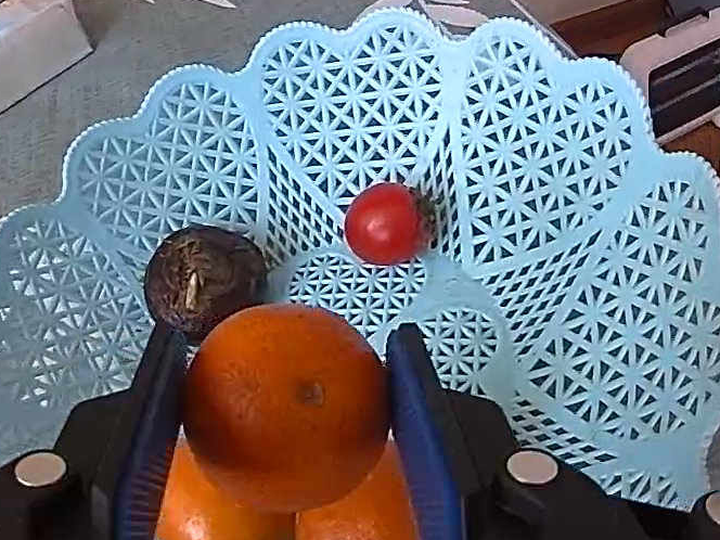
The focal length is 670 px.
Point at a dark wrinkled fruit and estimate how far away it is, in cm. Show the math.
Position in the image: (202, 278)
Edge pixels: (148, 311), (256, 243)
Size in the image = sqrt((256 - 148)**2 + (311 - 243)**2) = 128 px
Actual size ~ 4.2 cm
Distance = focal length * actual size / size in the image = 670 * 4.2 / 128 = 22.0 cm
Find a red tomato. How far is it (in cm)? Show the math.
Position in the image: (383, 223)
Edge pixels: (343, 225), (435, 225)
Size in the image = 435 - 343 = 92 px
Actual size ~ 2.9 cm
Distance = focal length * actual size / size in the image = 670 * 2.9 / 92 = 21.1 cm
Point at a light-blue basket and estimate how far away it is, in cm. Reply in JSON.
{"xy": [570, 292], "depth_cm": 17.4}
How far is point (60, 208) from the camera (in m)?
0.224
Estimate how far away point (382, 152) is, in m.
0.230
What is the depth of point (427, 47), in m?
0.215
